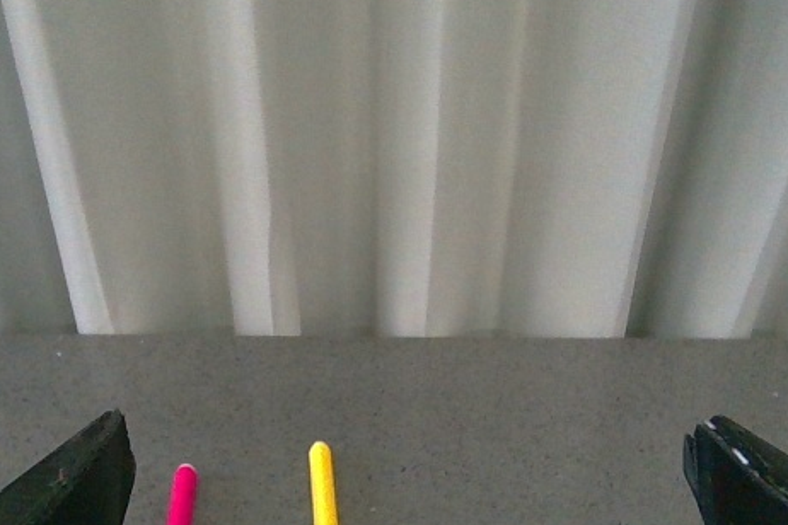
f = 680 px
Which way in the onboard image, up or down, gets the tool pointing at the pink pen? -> down
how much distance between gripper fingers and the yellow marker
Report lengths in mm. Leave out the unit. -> 362
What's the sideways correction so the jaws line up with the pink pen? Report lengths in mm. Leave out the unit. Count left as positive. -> +116
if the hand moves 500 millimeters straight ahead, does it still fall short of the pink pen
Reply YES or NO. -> NO
